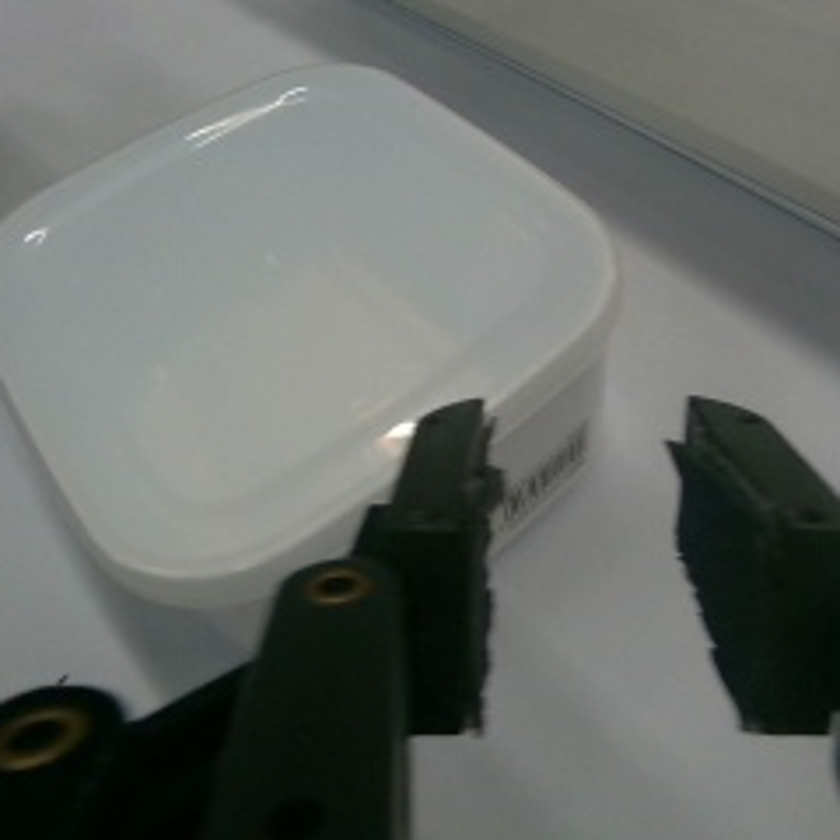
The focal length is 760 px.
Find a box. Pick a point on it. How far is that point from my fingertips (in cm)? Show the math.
Where the fingertips would meet: pixel (580, 463), depth ≈ 11.2 cm
Box: pixel (285, 330), depth ≈ 14.6 cm
Forward = object depth - fingertip depth = 14.6 - 11.2 = 3.4 cm
Right of the fingertips ≈ -5.4 cm
Down from the fingertips ≈ -2.4 cm
Total distance = √(forward² + right² + down²) = √(3.4² + (-5.4)² + (-2.4)²) = 6.8 cm
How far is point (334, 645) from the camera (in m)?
0.06
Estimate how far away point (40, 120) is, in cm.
31.1
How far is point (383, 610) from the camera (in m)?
0.07
